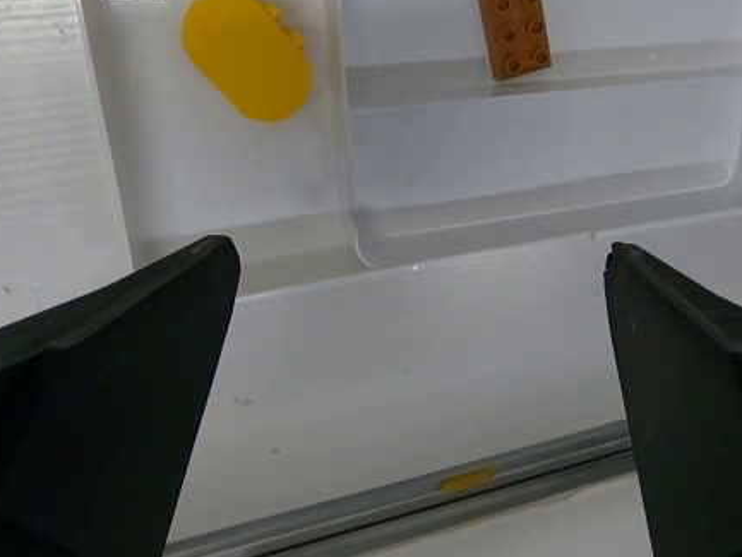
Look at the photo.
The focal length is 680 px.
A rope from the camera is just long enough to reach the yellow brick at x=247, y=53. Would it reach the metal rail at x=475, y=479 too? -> no
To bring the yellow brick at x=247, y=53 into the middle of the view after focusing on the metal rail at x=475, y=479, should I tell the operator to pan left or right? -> left
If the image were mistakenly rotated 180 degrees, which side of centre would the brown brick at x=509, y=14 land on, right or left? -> left
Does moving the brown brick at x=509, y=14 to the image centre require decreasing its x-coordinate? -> yes
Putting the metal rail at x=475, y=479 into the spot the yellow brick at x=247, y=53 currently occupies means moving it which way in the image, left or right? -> left
